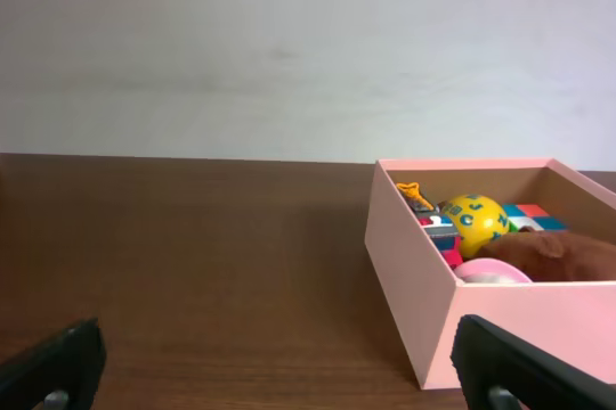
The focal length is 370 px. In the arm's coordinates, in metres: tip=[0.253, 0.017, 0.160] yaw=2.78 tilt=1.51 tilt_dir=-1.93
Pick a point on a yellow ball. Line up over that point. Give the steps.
Yellow ball: at (477, 215)
Going straight down, the gripper lands: below the picture
Offset right in the picture ≈ 0.188 m
Offset up in the picture ≈ 0.238 m
Picture right, in the arm's axes = (cos(yaw), sin(yaw)) = (cos(2.78), sin(2.78)) = (-0.935, 0.354)
Picture up, in the arm's axes = (-sin(yaw), cos(yaw)) = (-0.354, -0.935)
Move = offset right × picture right + offset up × picture up = 0.188 × (-0.935, 0.354) + 0.238 × (-0.354, -0.935) = (-0.260, -0.156) m
Goal = tip + move = (0.253, 0.017) + (-0.260, -0.156) = (-0.007, -0.139) m
Length of the move = √((-0.260)² + (-0.156)²) = 0.303 m
Lined up before the move (within 0.02 m)? 0.303 ≥ 0.02, so no
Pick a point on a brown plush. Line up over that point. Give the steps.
Brown plush: at (558, 256)
Going straight down, the gripper lands: below the picture
Offset right in the picture ≈ 0.218 m
Offset up in the picture ≈ 0.166 m
Picture right, in the arm's axes = (cos(yaw), sin(yaw)) = (cos(2.78), sin(2.78)) = (-0.935, 0.354)
Picture up, in the arm's axes = (-sin(yaw), cos(yaw)) = (-0.354, -0.935)
Move = offset right × picture right + offset up × picture up = 0.218 × (-0.935, 0.354) + 0.166 × (-0.354, -0.935) = (-0.263, -0.078) m
Goal = tip + move = (0.253, 0.017) + (-0.263, -0.078) = (-0.010, -0.061) m
Length of the move = √((-0.263)² + (-0.078)²) = 0.274 m
Lined up before the move (within 0.02 m)? 0.274 ≥ 0.02, so no
